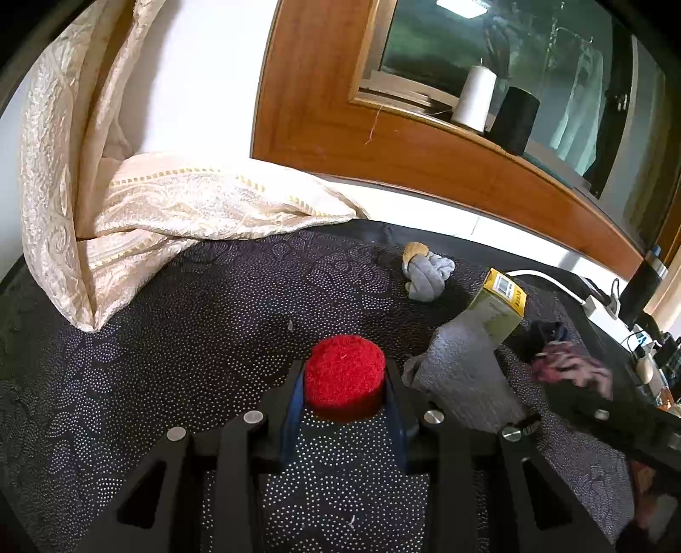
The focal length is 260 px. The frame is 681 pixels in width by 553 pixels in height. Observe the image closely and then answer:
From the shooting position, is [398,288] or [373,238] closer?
[398,288]

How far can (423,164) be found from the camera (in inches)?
11.99

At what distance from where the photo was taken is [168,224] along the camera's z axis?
0.193 meters

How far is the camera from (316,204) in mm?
306

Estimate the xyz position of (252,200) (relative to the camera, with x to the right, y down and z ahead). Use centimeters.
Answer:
(-9.6, -10.4, 25.0)

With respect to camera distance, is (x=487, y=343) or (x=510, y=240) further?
(x=510, y=240)

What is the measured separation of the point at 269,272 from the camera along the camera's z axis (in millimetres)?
224

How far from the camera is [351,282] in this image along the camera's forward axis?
236 mm

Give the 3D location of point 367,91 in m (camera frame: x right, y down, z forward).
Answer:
(0.033, -0.297, 0.287)

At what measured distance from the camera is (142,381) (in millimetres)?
127

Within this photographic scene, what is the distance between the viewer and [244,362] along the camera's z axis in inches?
6.25

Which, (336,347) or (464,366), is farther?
(464,366)

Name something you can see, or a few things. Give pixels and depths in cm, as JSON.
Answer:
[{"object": "white spool", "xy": [473, 98], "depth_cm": 24.9}, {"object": "dark dotted bedspread", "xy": [213, 339], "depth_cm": 16.5}, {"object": "yellow box", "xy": [498, 306], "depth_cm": 18.4}, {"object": "black spool", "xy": [515, 119], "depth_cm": 24.7}, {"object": "knotted light-blue sock", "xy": [425, 274], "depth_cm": 21.9}]

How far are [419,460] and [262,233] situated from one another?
249mm

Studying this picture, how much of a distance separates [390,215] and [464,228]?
0.417ft

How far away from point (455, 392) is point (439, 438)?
7.4cm

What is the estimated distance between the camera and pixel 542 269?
399 mm

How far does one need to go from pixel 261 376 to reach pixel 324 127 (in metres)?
0.277
